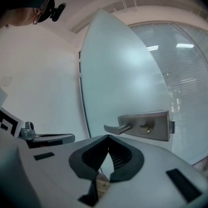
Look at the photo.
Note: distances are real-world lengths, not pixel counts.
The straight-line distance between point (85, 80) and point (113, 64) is 45 centimetres.
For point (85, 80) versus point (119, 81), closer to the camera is point (119, 81).
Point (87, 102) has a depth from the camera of 84 centimetres.
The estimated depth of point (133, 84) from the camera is 56 centimetres.
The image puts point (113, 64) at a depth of 67 centimetres.
